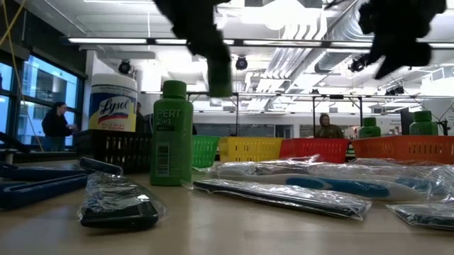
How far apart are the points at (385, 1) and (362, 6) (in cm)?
5.2
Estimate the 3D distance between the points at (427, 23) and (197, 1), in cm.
36.1
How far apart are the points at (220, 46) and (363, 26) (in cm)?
30.5
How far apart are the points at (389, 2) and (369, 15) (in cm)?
7.2
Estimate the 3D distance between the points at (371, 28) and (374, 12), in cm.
3.8
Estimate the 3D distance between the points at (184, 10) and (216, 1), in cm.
9.1
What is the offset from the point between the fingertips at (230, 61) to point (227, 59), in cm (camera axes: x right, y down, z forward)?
-0.4, 0.2, -1.3
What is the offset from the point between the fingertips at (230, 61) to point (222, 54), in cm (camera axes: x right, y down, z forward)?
-1.1, -0.5, -1.6
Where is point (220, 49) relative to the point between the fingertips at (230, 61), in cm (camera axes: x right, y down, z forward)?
-1.3, -1.2, -1.8
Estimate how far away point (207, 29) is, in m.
0.32
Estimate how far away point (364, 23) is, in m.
0.44
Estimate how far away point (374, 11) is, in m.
0.41
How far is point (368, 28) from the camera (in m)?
0.44
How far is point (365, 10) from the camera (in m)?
0.42
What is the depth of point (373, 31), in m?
0.45
